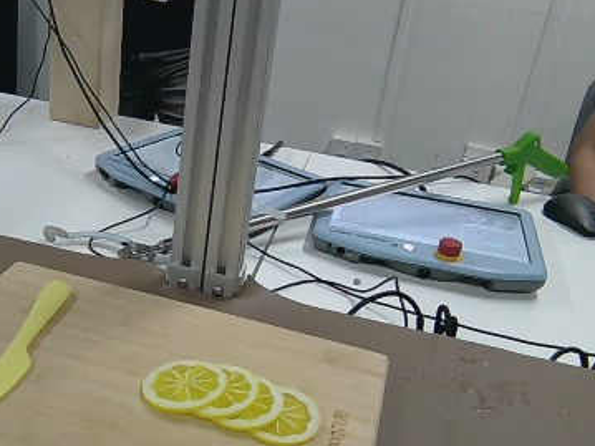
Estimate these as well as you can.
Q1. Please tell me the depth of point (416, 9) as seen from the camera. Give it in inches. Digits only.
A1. 95.8

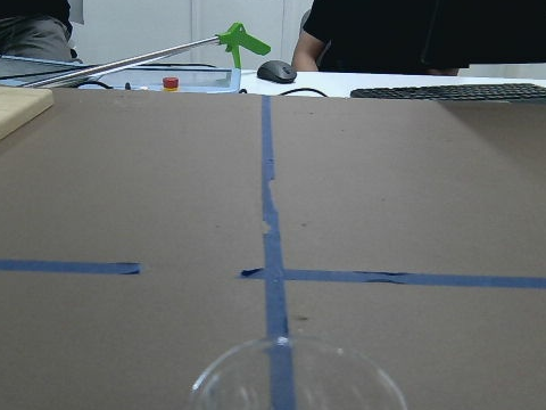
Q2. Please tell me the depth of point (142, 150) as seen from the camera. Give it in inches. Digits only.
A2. 17.6

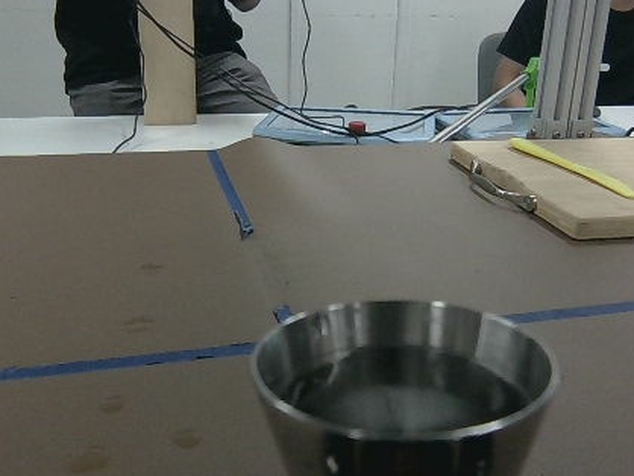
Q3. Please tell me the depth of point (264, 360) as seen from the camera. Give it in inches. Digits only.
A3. 7.8

